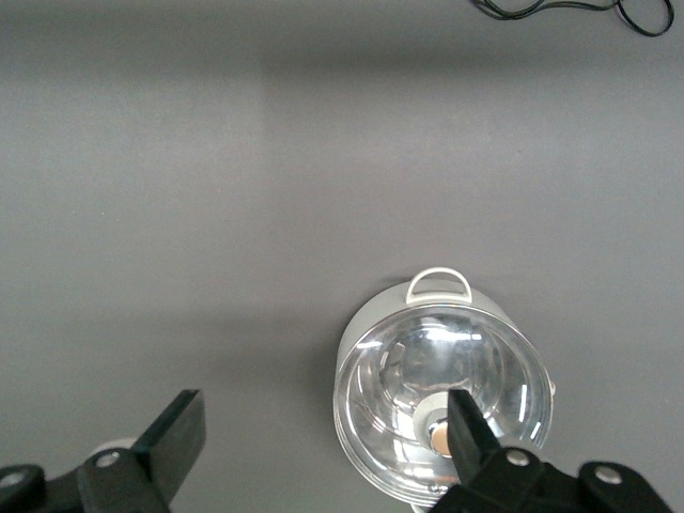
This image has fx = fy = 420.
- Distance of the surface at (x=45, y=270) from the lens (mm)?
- 593 mm
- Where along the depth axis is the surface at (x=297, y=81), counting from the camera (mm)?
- 539 mm
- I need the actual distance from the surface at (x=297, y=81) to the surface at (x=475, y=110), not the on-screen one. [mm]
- 234 mm
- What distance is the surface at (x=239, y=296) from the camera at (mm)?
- 584 mm
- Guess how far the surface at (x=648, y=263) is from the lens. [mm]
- 550 mm
